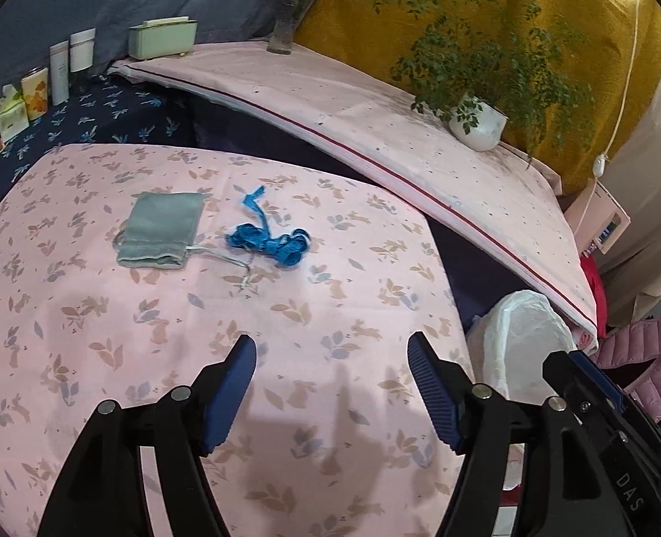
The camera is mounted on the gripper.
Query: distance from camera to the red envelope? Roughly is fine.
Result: I don't see any red envelope in this image.
Query: Locate a grey pouch and estimate the distance from the camera (millimeters).
Result: column 162, row 229, 232 millimeters
Query: Quick one: depth of the spot at pixel column 347, row 293? Roughly is fine.
Result: Estimated at 265 millimeters.
